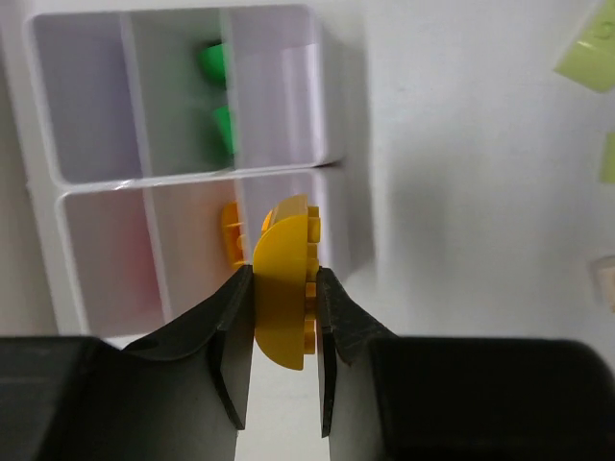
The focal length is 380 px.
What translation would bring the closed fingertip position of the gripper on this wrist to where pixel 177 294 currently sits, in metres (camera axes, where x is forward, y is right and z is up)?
(0.097, -0.075, -0.023)

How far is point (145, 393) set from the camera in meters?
0.050

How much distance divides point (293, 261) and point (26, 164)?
418 millimetres

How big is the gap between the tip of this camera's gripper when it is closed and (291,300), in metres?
0.015

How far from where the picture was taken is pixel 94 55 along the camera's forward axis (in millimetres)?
238

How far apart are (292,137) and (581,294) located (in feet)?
0.781

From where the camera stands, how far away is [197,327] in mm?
85

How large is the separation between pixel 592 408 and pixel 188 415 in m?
0.057

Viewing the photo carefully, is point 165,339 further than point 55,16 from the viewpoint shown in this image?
No

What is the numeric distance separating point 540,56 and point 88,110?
292 mm

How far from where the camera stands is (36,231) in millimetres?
434

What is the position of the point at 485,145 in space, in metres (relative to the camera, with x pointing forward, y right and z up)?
(0.262, 0.130, 0.062)

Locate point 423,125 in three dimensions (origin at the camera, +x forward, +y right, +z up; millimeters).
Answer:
(273, 89, 79)

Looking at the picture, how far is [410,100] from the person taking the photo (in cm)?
27.3

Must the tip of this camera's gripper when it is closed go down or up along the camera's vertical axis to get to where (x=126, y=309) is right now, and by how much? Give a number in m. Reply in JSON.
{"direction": "down", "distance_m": 0.036}

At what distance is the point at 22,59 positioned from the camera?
0.382m

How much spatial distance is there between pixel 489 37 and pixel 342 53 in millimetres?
100

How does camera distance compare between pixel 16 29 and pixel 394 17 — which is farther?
pixel 16 29

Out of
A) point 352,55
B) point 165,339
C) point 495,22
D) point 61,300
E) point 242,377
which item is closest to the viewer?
point 165,339

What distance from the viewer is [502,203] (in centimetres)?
26.6

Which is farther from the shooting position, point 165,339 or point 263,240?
point 263,240

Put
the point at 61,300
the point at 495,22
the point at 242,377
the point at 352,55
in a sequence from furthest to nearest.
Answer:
the point at 61,300 > the point at 352,55 > the point at 495,22 > the point at 242,377

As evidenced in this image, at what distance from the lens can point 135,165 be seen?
272 mm

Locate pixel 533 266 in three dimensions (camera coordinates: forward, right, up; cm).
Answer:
(26.8, 16.7, -2.3)

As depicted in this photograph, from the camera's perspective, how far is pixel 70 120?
226mm

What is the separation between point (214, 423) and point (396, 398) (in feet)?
0.195

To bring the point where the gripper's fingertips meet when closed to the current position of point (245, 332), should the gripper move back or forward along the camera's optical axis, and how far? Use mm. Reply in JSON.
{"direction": "back", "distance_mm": 32}
